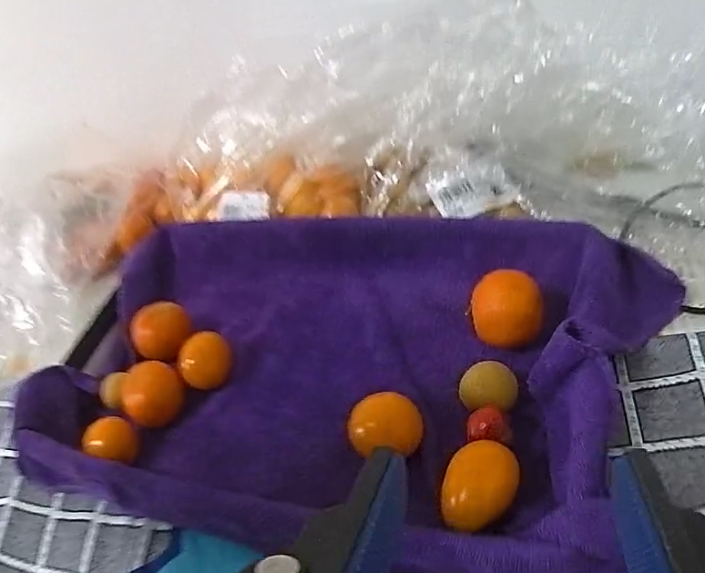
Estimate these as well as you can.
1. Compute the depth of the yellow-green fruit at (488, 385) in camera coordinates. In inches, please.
The camera is 10.0in from the yellow-green fruit at (488, 385).
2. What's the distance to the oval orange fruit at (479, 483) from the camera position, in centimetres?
Close to 21.3cm.
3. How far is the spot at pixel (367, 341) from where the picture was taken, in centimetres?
Depth: 32.6cm.
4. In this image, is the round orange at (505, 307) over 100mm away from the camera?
Yes
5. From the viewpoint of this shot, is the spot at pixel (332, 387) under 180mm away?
No
